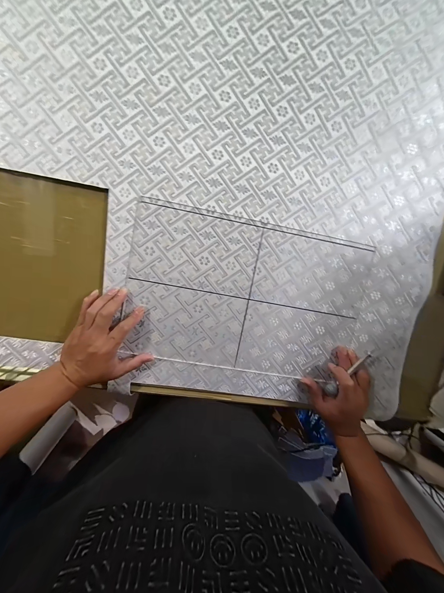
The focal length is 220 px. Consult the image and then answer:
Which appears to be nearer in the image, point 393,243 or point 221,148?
point 221,148

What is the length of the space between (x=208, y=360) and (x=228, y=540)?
23.4cm

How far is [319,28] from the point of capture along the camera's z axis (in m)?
0.321

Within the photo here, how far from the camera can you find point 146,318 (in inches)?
14.84

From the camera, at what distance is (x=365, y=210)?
0.374 metres

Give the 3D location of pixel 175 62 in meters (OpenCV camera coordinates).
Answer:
(-0.069, -0.346, 0.319)

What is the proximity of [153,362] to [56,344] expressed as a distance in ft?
0.559

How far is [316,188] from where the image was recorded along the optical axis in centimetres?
36.3

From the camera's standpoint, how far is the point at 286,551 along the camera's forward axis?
0.174 m

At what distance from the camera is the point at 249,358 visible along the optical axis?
404 mm

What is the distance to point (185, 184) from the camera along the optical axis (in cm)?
34.7

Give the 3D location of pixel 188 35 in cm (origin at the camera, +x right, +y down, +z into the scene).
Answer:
(-4.9, -38.0, 31.4)

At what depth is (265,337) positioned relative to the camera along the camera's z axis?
39.8cm

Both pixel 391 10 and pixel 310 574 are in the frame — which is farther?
pixel 391 10

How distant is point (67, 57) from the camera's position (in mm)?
309

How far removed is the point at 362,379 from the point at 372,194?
326 mm

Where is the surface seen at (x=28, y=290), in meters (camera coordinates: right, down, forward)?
(-0.707, -0.024, 0.789)

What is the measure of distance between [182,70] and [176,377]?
1.618ft

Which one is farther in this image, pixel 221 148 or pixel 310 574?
pixel 221 148

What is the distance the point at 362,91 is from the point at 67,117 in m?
0.455

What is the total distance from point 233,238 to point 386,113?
31.7 centimetres
